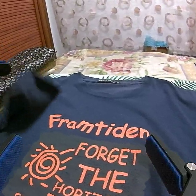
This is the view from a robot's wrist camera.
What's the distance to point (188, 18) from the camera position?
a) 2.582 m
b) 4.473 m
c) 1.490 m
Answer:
c
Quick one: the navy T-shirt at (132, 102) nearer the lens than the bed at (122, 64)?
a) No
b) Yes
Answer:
b
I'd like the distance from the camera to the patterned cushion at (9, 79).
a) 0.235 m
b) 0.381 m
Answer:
b
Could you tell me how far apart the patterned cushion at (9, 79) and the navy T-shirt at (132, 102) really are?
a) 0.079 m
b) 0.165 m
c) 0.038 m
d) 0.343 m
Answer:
d
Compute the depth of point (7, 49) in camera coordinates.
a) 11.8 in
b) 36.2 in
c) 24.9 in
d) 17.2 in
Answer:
b
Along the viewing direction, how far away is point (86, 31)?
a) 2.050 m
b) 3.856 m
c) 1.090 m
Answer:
a
